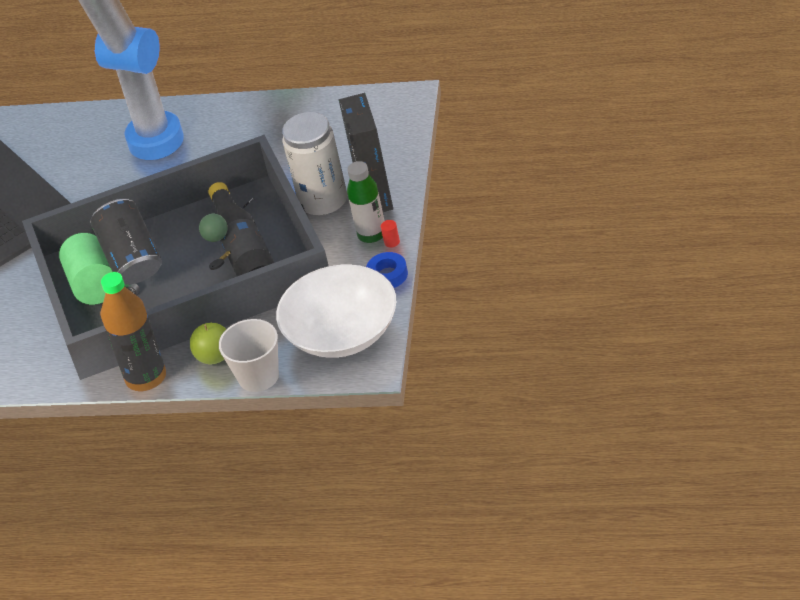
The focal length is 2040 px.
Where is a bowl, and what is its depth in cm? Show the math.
Location: (336, 310)
Edge pixels: (277, 311), (394, 311)
Size in pixels = 394 - 277 = 117 px
Actual size ≈ 17.1 cm
Depth = focal length × actual size / size in pixels = 2040 × 17.1 / 117 = 298.2 cm
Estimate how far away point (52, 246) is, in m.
3.193
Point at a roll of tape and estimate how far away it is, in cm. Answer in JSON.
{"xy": [390, 262], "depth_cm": 305.8}
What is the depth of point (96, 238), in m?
3.115
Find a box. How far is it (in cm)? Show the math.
Location: (365, 143)
Edge pixels: (351, 157), (380, 150)
Size in pixels = √((380 - 351)² + (157 - 150)²) = 30 px
Actual size ≈ 4.5 cm
Depth = focal length × actual size / size in pixels = 2040 × 4.5 / 30 = 306.0 cm
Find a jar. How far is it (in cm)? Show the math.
Location: (314, 163)
Edge pixels: (301, 113), (326, 213)
Size in pixels = √((326 - 301)² + (213 - 113)²) = 103 px
Actual size ≈ 16.2 cm
Depth = focal length × actual size / size in pixels = 2040 × 16.2 / 103 = 320.9 cm
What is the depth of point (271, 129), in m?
3.340
